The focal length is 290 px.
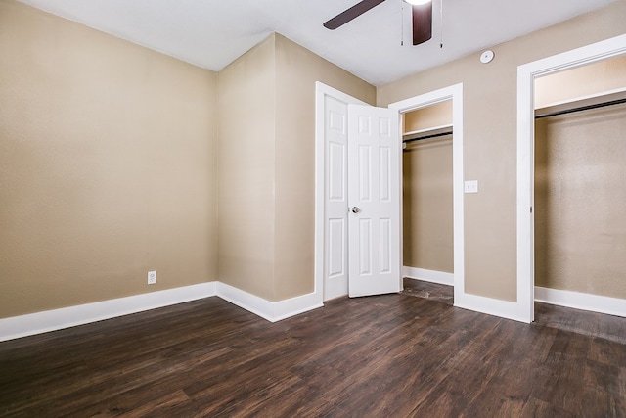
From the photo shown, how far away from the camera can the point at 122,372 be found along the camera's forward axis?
1.82 meters

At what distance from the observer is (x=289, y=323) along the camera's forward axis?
2.60 metres

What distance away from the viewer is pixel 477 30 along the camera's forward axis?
267cm

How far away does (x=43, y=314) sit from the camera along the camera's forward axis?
7.85ft

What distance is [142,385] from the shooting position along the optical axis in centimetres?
169

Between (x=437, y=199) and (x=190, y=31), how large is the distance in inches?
140

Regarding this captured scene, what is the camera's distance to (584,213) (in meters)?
3.04

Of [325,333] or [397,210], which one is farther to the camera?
[397,210]

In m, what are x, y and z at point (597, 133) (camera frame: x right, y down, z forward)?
(2.93, -0.78, 2.98)

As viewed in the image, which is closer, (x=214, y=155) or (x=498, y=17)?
(x=498, y=17)

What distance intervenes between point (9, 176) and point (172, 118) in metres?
1.43

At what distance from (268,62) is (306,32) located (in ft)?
1.47

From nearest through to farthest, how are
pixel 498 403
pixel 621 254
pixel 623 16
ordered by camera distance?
pixel 498 403
pixel 623 16
pixel 621 254

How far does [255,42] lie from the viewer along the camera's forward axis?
291 cm

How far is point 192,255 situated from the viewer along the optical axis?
332 cm

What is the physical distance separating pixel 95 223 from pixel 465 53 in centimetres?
404

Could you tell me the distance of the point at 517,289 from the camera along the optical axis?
2705 millimetres

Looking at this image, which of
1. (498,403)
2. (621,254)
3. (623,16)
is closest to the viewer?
(498,403)

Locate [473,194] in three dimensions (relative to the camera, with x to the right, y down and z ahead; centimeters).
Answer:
(167, -15, 300)

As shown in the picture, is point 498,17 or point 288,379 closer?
point 288,379

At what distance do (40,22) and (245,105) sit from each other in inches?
68.9

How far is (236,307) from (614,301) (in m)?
3.77

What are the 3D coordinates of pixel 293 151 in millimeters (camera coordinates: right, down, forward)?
(-190, -576, 2883)
